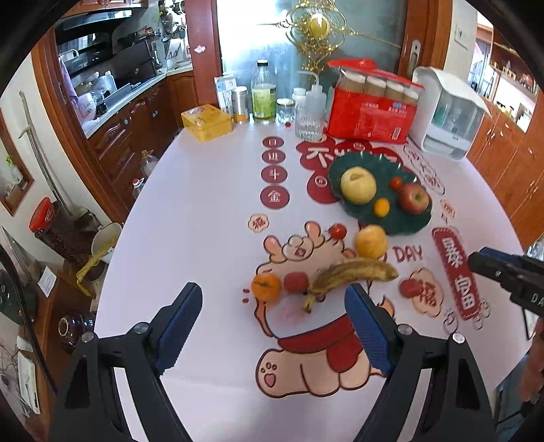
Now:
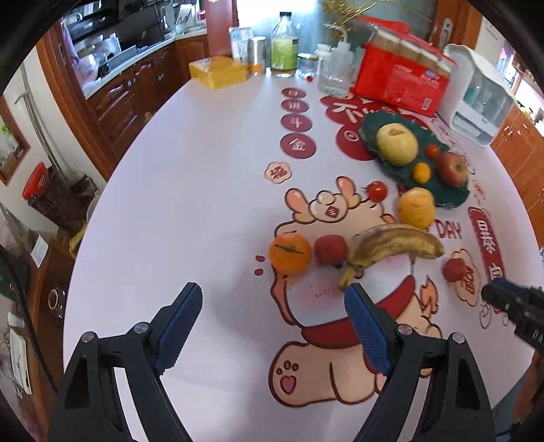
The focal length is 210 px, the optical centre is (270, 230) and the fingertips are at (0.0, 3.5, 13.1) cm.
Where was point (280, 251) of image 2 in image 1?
[258, 286]
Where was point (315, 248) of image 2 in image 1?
[284, 282]
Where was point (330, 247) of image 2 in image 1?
[296, 281]
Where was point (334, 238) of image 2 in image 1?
[298, 274]
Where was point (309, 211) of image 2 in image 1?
[282, 253]
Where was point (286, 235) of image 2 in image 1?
[264, 274]
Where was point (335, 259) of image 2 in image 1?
[300, 289]
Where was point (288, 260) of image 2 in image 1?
[265, 292]
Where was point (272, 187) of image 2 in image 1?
[254, 235]
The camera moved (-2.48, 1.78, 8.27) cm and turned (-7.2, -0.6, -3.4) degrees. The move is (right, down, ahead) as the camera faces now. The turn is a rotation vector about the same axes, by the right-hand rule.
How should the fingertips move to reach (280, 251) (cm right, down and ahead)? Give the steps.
Same point in image 1: (258, 286)
Lens distortion: small
Without the rotation = (258, 286) rotated by (7.2, 0.6, 3.4) degrees = (258, 258)
Disparity in x = 258 - 280 = -22 px
Pixels from centre = 258 - 270 = -12 px
Depth = (focal length * move right - pixels from centre * move ahead) / disparity = (210 * (-2.48) - (-12) * 8.27) / (-22) = (-520.8 - (-99.24)) / (-22) = -421.56 / (-22) = 19.2 cm
Right of the camera = (x - centre x) * depth / focal length = (280 - 270) * 19.2 / 210 = 0.9 cm
Down from the camera = (y - centre y) * depth / focal length = (251 - 230) * 19.2 / 210 = 1.9 cm
Offset = (right, down, depth) - fingertips = (0.9, 1.9, 19.2) - (0.0, 3.5, 13.1) = (0.9, -1.6, 6.1) cm
Is that point where the fingertips would close? no
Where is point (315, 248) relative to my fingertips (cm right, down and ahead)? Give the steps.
Same point in image 1: (284, 282)
Lens distortion: small
Without the rotation = (284, 282) rotated by (7.2, 0.6, 3.4) degrees = (284, 256)
Disparity in x = 284 - 315 = -31 px
Pixels from centre = 284 - 270 = 14 px
Depth = (focal length * move right - pixels from centre * move ahead) / disparity = (210 * (-2.48) - 14 * 8.27) / (-31) = (-520.8 - 115.78) / (-31) = -636.58 / (-31) = 20.5 cm
Right of the camera = (x - centre x) * depth / focal length = (315 - 270) * 20.5 / 210 = 4.4 cm
Down from the camera = (y - centre y) * depth / focal length = (248 - 230) * 20.5 / 210 = 1.8 cm
Offset = (right, down, depth) - fingertips = (4.4, 1.8, 20.5) - (0.0, 3.5, 13.1) = (4.4, -1.7, 7.4) cm
Is that point where the fingertips would close? no
